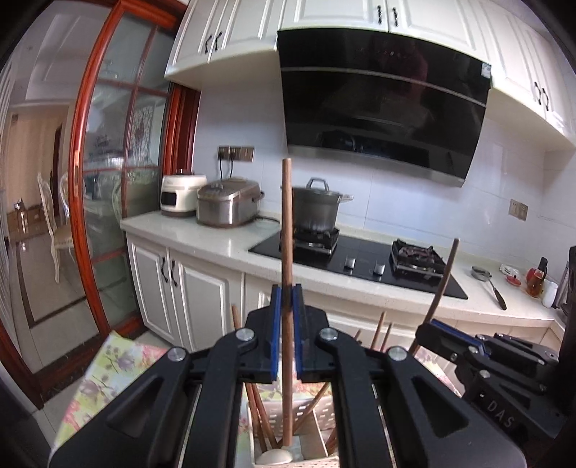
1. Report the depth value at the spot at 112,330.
102.8 cm from the camera.
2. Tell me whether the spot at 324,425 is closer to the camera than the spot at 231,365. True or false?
False
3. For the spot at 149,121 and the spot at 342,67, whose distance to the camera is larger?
It would be the spot at 149,121.
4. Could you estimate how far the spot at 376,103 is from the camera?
About 73.9 cm from the camera.
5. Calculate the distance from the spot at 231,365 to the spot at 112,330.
158.9 cm
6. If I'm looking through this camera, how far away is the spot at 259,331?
Somewhere near 8.4 cm.
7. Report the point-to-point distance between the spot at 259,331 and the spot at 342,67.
~95.9 cm
